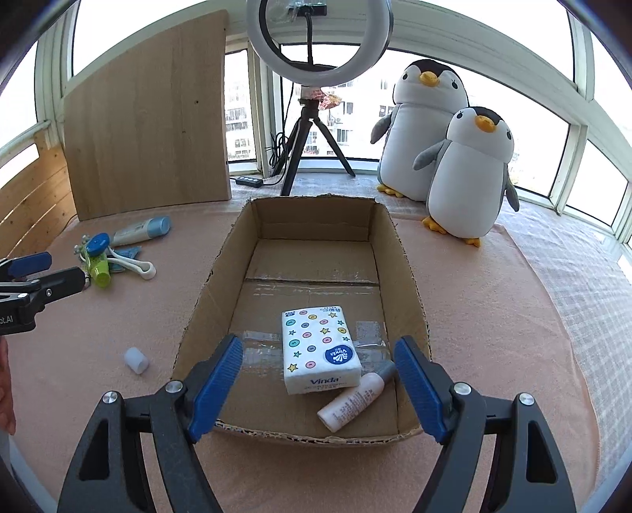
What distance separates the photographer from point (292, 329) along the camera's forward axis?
19.2 cm

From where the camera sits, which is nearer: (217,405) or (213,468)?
(217,405)

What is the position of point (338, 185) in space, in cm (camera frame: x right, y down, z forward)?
(4.4, -18.1, 47.6)

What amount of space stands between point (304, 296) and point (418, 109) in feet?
1.212

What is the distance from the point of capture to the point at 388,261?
0.251 metres

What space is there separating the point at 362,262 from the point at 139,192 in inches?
20.00

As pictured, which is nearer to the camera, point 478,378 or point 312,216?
point 478,378

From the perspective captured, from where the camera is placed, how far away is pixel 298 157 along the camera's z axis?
0.392 metres

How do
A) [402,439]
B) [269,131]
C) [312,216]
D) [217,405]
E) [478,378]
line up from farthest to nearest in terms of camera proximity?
[269,131]
[312,216]
[478,378]
[402,439]
[217,405]

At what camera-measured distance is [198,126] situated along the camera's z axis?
0.354m

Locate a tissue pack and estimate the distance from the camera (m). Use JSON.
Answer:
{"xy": [320, 351], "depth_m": 0.175}

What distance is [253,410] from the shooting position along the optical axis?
172 mm

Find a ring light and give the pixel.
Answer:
(320,43)

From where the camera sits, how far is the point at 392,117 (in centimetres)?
38.0

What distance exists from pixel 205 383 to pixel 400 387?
158 mm

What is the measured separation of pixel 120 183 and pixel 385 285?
1.987 feet

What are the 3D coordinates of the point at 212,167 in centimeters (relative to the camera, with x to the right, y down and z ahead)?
(-19.9, -20.2, 40.1)

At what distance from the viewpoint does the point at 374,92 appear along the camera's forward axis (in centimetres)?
42.2

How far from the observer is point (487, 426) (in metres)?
0.056

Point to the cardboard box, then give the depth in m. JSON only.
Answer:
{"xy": [408, 277], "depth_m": 0.199}

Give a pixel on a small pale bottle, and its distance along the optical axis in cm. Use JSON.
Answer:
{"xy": [352, 403], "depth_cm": 15.6}
